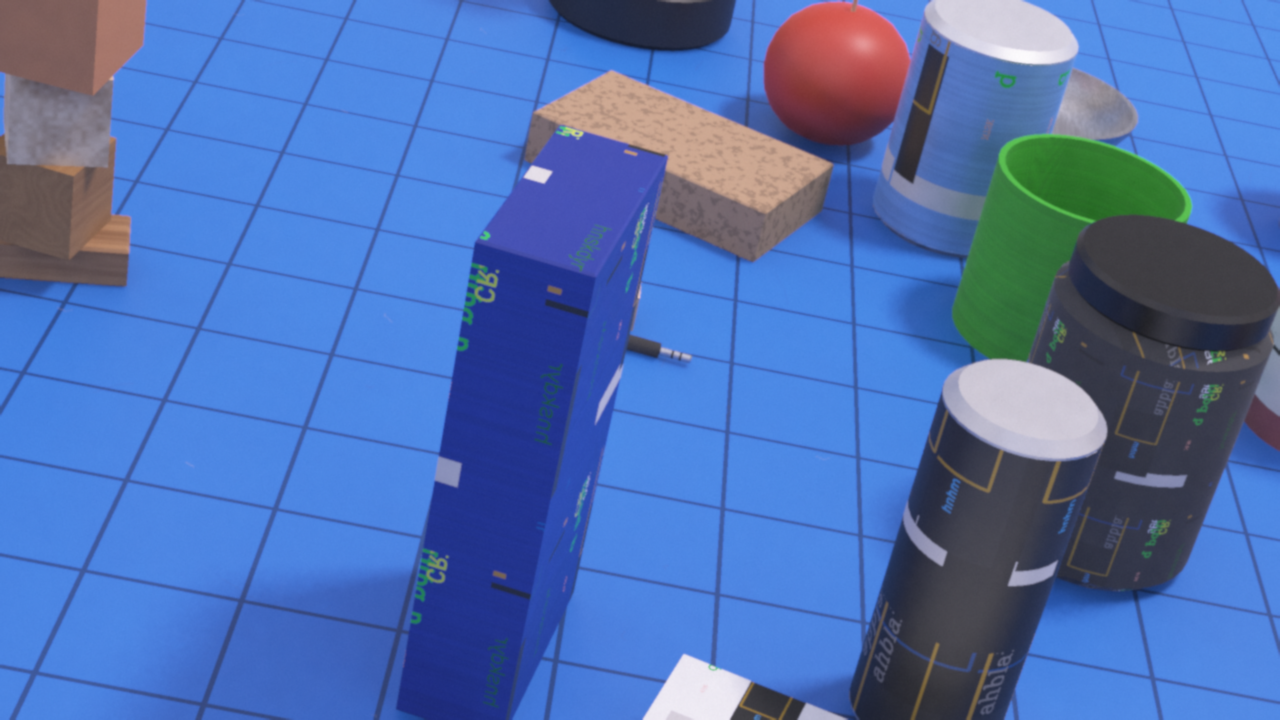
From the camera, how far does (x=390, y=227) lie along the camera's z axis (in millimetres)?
979

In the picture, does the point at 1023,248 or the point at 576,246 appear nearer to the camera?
the point at 576,246

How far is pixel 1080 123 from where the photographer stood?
1.209 m

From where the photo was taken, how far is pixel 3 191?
0.864 metres

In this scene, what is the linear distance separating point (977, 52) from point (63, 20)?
0.413 m

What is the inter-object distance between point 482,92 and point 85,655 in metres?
0.479

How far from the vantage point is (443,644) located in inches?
27.28

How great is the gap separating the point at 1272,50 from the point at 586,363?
0.864m

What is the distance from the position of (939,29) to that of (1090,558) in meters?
0.294

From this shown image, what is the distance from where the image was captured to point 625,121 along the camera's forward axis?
1.053 m

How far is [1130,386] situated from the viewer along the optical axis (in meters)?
0.792

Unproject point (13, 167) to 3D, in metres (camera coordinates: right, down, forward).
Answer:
(-0.245, -0.075, 0.857)

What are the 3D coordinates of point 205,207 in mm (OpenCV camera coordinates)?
(-191, -67, 963)

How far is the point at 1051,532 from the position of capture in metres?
0.688

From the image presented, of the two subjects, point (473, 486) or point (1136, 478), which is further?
point (1136, 478)

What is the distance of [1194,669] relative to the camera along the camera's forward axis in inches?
31.96

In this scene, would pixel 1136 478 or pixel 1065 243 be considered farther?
pixel 1065 243
